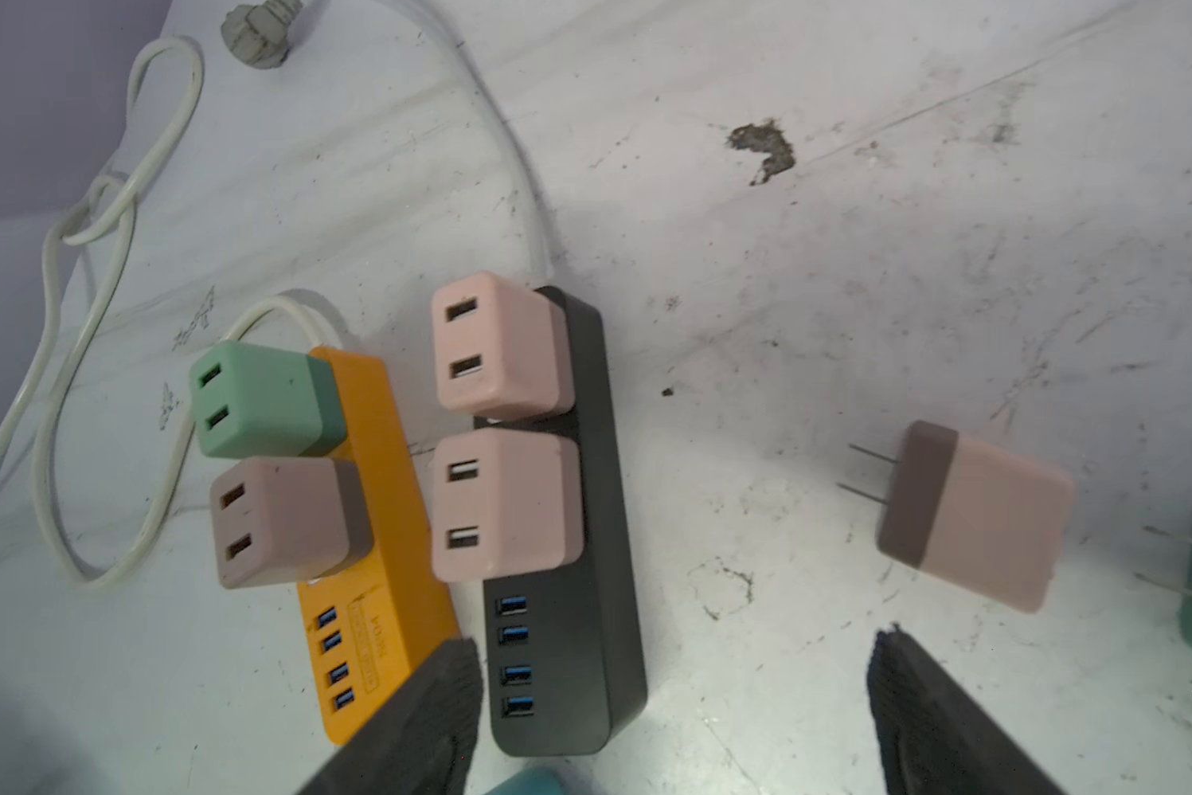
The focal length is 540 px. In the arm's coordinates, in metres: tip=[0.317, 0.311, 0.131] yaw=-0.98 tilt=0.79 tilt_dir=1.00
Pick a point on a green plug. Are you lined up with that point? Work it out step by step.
Green plug: at (266, 409)
Going straight down, the gripper lands at: (777, 577)
Gap right in the image ≈ -0.184 m
Gap up in the image ≈ 0.060 m
Image right, in the arm's axes = (cos(yaw), sin(yaw)) = (cos(-0.98), sin(-0.98)) = (0.557, -0.830)
Image up, in the arm's axes = (-sin(yaw), cos(yaw)) = (0.830, 0.557)
Move = gap right · image right + gap up · image up = -0.184 · (0.557, -0.830) + 0.060 · (0.830, 0.557) = (-0.053, 0.186) m
Goal = tip + move = (0.317, 0.311) + (-0.053, 0.186) = (0.264, 0.497) m
Distance to move = √((-0.053)² + 0.186²) = 0.193 m
Lined up (within 0.02 m)? 0.193 ≥ 0.02, so no
